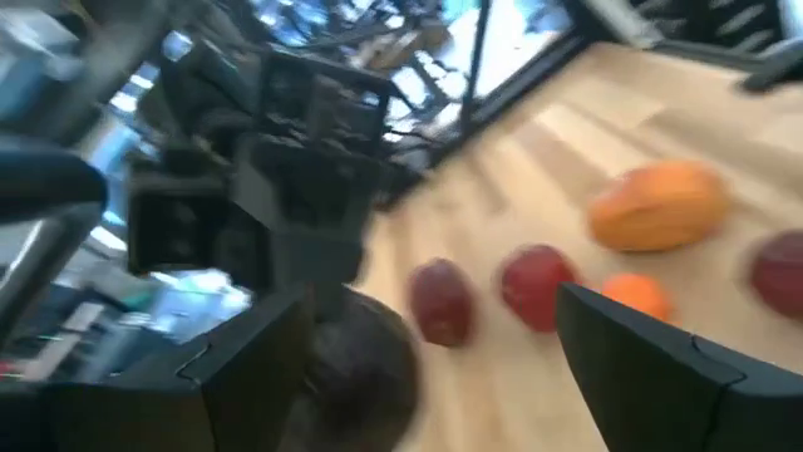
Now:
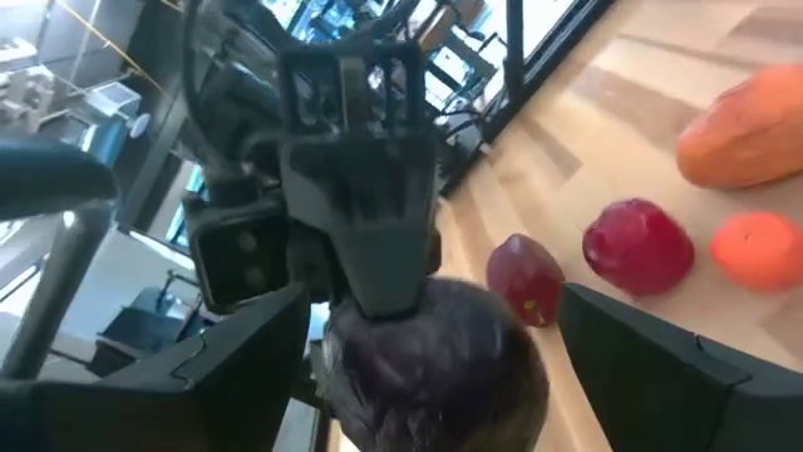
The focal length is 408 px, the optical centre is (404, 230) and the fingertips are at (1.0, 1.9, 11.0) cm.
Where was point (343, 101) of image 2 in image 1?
[311, 112]
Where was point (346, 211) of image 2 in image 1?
[290, 213]
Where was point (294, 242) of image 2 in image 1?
[228, 226]
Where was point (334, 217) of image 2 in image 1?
[277, 216]
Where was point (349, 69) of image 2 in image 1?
[324, 88]
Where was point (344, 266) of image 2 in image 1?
[274, 262]
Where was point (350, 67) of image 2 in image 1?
[326, 86]
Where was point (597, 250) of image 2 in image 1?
[510, 285]
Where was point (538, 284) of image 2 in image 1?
[455, 306]
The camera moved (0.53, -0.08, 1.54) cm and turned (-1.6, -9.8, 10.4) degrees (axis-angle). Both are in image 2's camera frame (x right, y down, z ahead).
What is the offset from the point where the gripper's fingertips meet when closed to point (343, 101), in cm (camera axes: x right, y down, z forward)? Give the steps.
Match in image 1: (311, 112)
Lens distortion: small
With the camera's turn undone = (311, 112) rotated by (1.6, 9.8, -10.4) degrees = (361, 115)
Parallax in x = 361 - 343 = 18 px
Pixels from centre = 361 - 404 = -43 px
Depth = (focal length * move right - pixels from centre * move ahead) / parallax = (408 * 0.53 - (-43) * 1.54) / 18 = (216.24 - (-66.22)) / 18 = 282.46 / 18 = 15.7 cm
Right of the camera = (x - centre x) * depth / focal length = (343 - 404) * 15.7 / 408 = -2.3 cm
Down from the camera = (y - centre y) * depth / focal length = (101 - 230) * 15.7 / 408 = -5.0 cm
From the fingertips = (right, down, depth) - fingertips = (-2.3, -5.0, 15.7) - (1.0, 1.9, 11.0) = (-3.3, -6.9, 4.7) cm
Between the fingers? no
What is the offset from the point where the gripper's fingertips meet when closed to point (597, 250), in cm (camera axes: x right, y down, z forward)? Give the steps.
Match in image 1: (510, 285)
Lens distortion: small
With the camera's turn undone = (510, 285) rotated by (1.6, 9.8, -10.4) degrees = (596, 249)
Parallax in x = 596 - 597 = -1 px, too small to triangulate
Estimated depth ~ 27.6 cm
Right of the camera ~ 13.2 cm
Down from the camera ~ 1.4 cm
From the fingertips = (right, down, depth) - fingertips = (13.2, 1.4, 27.6) - (1.0, 1.9, 11.0) = (12.2, -0.5, 16.6) cm
Between the fingers? no
